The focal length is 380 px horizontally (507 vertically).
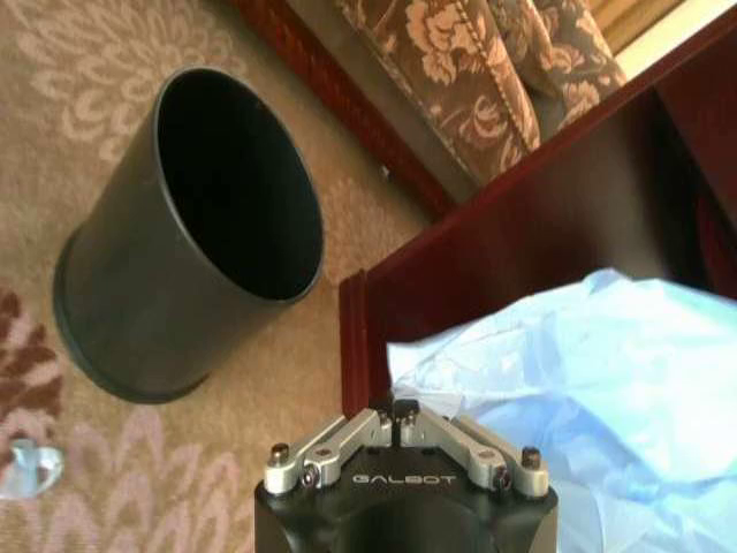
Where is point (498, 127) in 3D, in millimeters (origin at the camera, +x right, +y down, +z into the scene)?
(333, -309, 1002)

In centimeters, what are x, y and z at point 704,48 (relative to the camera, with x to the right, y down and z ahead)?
(49.2, -25.9, 55.6)

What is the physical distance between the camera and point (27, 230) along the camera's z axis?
472mm

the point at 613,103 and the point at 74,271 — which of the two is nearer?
the point at 74,271

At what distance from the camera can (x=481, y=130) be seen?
0.990 metres

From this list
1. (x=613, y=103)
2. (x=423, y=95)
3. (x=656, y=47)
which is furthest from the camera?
(x=656, y=47)

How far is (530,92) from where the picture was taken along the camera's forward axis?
1.194m

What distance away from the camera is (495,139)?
102.0 centimetres

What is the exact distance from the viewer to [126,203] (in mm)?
383

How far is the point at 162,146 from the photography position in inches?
18.47

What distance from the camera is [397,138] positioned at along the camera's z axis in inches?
42.36

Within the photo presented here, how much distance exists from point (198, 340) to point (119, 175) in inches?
6.21

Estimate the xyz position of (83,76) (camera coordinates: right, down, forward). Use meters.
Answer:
(-0.455, -0.240, 0.584)

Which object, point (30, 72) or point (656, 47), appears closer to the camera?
point (30, 72)

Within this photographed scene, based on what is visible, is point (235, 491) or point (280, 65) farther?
point (280, 65)

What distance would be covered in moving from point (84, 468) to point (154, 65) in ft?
1.757

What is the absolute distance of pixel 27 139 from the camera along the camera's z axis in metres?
0.500

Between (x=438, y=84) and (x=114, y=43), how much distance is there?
644 mm

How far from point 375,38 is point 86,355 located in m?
0.659

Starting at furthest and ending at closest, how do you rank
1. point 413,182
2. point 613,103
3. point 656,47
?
1. point 656,47
2. point 413,182
3. point 613,103

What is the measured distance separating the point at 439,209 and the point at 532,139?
32.5 centimetres

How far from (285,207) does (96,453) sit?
0.332m

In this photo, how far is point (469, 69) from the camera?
0.876 metres
